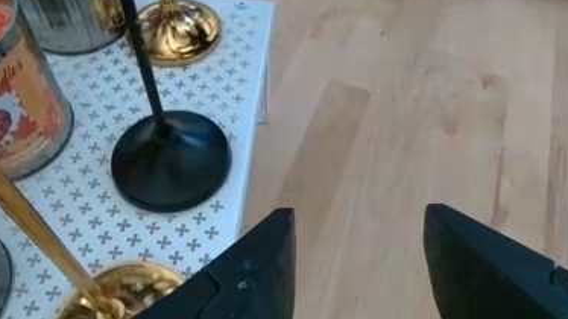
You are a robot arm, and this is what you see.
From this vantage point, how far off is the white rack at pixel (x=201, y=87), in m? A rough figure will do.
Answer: 0.33 meters
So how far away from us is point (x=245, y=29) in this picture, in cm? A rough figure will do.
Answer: 37 centimeters
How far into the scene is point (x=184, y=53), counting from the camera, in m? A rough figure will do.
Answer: 0.34 meters
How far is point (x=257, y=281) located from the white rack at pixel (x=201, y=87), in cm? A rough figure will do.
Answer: 27 centimeters
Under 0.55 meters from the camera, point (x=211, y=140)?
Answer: yes
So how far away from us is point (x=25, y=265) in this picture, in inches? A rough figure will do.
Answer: 10 inches
